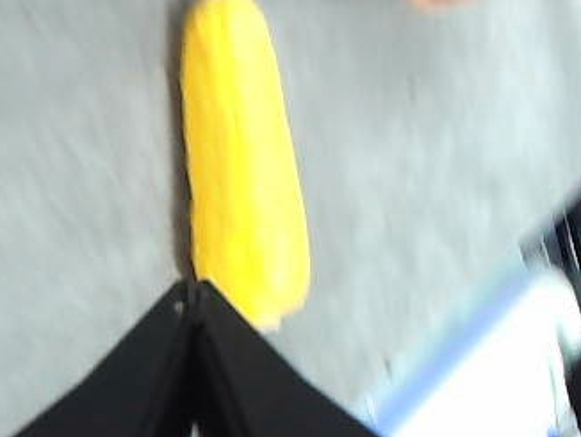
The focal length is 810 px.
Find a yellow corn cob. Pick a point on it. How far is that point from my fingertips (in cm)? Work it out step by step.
Where the fingertips would meet: at (191, 307), depth ≈ 13.3 cm
Yellow corn cob: at (246, 209), depth ≈ 29.2 cm
Forward = object depth − fingertip depth = 29.2 − 13.3 = 15.9 cm
Right of the fingertips ≈ 2.0 cm
Down from the fingertips ≈ -0.3 cm
Straight-line distance = √(forward² + right² + down²) = √(15.9² + 2.0² + (-0.3)²) = 16.0 cm
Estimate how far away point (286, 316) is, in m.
0.346
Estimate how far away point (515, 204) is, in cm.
53.0
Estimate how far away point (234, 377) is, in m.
0.096
